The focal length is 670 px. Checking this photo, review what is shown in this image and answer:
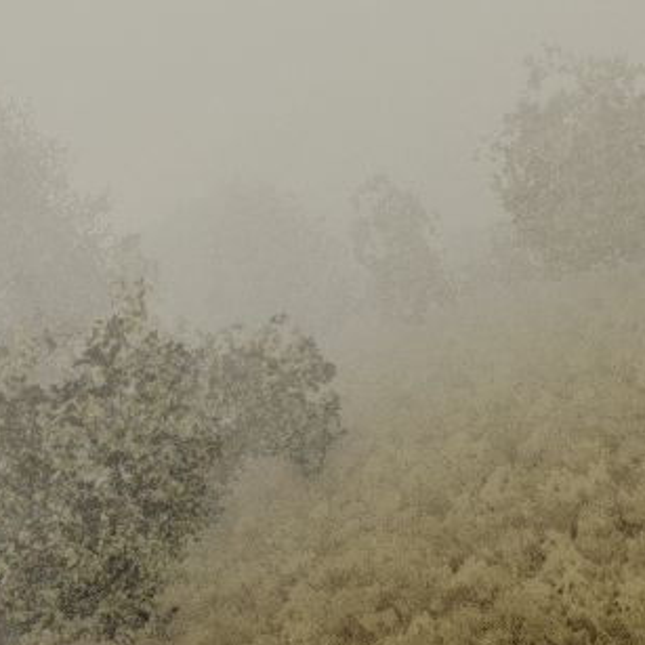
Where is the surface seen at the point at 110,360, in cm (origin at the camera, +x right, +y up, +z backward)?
(-343, -64, -1103)

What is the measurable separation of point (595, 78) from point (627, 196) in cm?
354

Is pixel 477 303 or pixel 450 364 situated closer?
pixel 450 364

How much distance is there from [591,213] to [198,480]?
48.2 ft

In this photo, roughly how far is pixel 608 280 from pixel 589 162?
385 cm

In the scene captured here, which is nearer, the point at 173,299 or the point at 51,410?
the point at 51,410

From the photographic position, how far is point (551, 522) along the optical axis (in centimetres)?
871

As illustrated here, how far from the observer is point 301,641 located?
30.2 feet

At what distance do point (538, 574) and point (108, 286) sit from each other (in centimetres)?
2216

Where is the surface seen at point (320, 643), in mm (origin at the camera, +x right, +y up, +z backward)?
(-16, -4162, -8522)

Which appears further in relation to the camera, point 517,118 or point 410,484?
point 517,118

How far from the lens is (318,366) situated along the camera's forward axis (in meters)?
15.9

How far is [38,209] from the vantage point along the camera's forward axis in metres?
26.1

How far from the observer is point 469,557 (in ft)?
27.5

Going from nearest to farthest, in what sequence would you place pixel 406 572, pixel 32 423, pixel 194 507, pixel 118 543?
1. pixel 406 572
2. pixel 118 543
3. pixel 194 507
4. pixel 32 423

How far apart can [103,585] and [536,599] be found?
6.54m

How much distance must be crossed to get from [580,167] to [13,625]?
20008 mm

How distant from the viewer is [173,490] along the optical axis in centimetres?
1031

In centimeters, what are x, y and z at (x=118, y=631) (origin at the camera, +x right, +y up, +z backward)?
(-294, -449, -966)

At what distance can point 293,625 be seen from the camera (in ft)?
30.3

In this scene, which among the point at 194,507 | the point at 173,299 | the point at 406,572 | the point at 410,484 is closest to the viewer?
the point at 406,572
